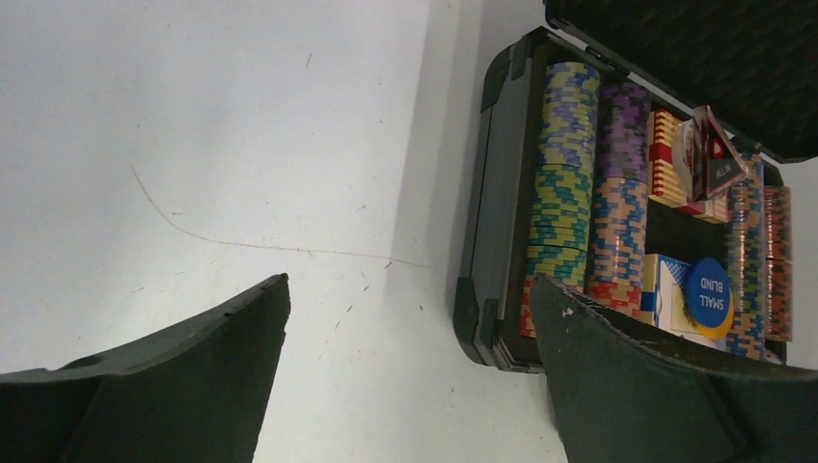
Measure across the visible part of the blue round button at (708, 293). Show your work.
Real size ≈ 4.7 cm
Endpoints: (708, 258), (708, 326)
Size in pixels = 326 - 258 = 68 px
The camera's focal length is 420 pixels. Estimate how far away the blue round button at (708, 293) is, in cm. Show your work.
Distance = focal length × real size / size in pixels = 420 × 4.7 / 68 = 29.0 cm
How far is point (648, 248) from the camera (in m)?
0.28
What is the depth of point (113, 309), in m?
0.18
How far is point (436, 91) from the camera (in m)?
0.28
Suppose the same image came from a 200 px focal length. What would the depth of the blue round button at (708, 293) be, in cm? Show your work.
Distance = focal length × real size / size in pixels = 200 × 4.7 / 68 = 13.8 cm
